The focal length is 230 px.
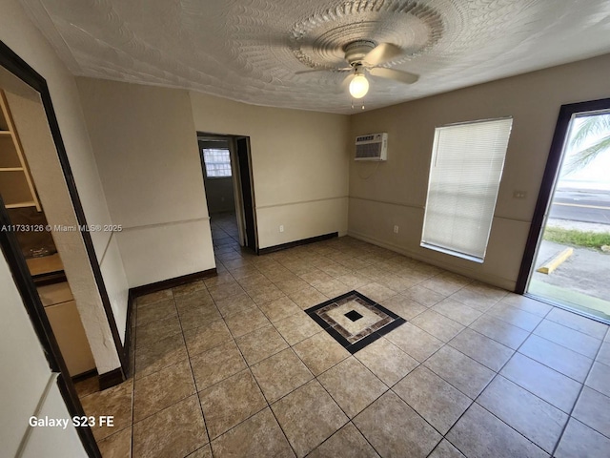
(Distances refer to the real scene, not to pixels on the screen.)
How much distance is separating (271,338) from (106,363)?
1.22 meters

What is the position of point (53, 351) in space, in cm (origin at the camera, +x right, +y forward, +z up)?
(-98, 91, -48)

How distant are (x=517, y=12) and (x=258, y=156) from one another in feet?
9.86

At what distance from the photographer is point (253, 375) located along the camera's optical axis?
1793 millimetres

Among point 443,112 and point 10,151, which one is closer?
point 10,151

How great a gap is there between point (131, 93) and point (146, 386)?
2.75 m

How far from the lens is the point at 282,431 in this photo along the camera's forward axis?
1.42 meters

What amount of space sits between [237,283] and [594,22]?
3.81m

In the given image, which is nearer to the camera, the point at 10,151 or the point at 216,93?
the point at 10,151

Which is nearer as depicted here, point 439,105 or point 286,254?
point 439,105

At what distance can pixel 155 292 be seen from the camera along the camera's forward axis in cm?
294

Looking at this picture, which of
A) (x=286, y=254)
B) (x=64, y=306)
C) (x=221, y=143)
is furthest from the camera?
(x=221, y=143)

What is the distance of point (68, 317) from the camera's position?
1.64 metres

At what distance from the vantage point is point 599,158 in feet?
7.20

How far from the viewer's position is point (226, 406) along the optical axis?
5.16 feet

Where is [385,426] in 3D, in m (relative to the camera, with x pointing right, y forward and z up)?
(0.49, 1.43, -1.21)

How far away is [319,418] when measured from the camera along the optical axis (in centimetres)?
149

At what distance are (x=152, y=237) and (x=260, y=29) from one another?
247 centimetres

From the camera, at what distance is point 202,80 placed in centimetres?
240

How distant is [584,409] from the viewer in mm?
1503

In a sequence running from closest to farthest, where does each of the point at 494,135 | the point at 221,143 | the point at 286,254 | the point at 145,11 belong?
1. the point at 145,11
2. the point at 494,135
3. the point at 286,254
4. the point at 221,143

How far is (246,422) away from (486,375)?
175 centimetres

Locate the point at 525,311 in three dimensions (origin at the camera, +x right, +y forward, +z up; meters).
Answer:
(2.31, 2.44, -0.86)
